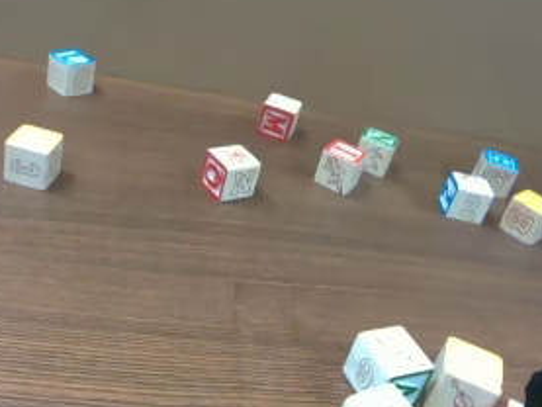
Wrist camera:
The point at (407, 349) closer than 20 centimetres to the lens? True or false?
False.
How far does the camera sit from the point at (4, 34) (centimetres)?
Approx. 57.2 centimetres.
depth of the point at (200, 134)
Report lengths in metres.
Approx. 0.543 metres.
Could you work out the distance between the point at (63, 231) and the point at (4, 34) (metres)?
Approx. 0.281 metres.
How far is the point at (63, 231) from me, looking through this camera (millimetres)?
Approx. 388 millimetres.
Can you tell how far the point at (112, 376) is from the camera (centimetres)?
Approx. 30.8 centimetres.
